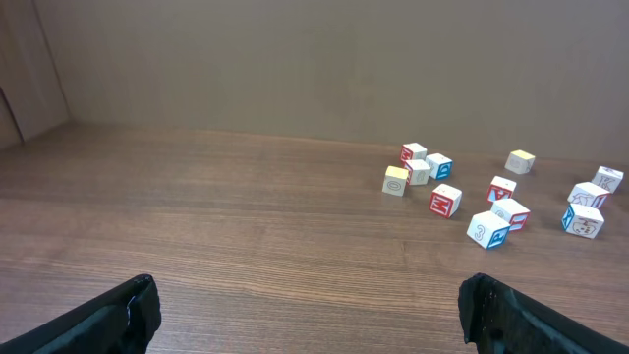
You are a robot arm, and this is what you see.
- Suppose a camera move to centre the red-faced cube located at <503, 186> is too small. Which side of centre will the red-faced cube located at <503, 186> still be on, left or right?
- right
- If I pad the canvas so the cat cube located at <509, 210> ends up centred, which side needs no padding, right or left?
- left
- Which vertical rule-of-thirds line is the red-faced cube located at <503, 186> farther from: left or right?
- left
